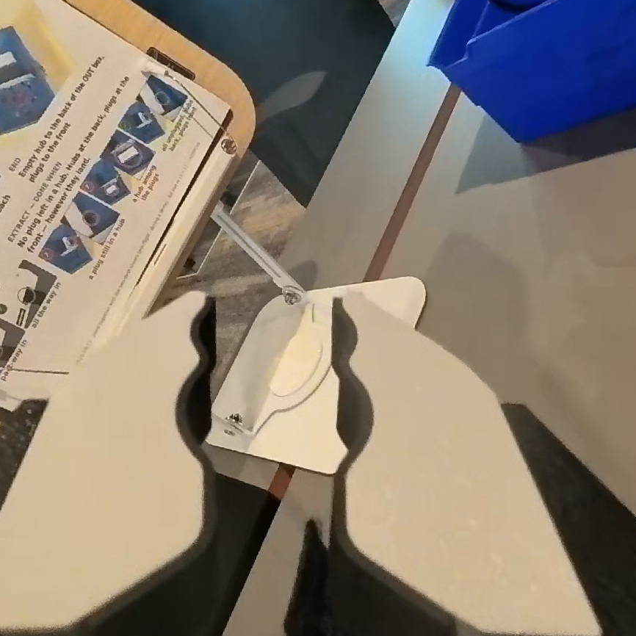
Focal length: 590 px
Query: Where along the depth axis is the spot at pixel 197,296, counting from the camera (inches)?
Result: Maybe 4.8 in.
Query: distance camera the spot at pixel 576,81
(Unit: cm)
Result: About 40.9 cm.
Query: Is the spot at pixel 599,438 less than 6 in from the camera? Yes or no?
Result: No.
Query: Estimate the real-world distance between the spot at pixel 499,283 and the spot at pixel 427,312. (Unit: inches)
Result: 2.2 in
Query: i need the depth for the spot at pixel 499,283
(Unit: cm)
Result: Maybe 41.2 cm.
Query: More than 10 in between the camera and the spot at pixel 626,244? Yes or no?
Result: Yes.
